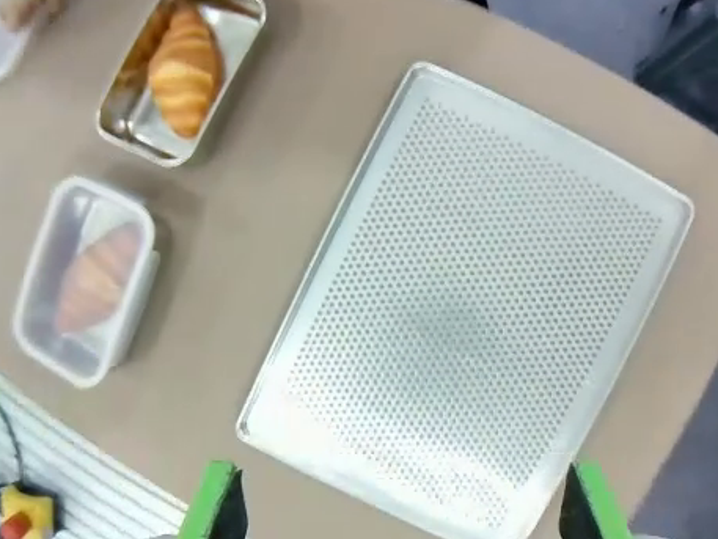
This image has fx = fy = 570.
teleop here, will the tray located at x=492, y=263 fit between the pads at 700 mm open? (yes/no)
Yes.
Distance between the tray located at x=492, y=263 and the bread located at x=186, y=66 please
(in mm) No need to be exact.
roughly 349 mm
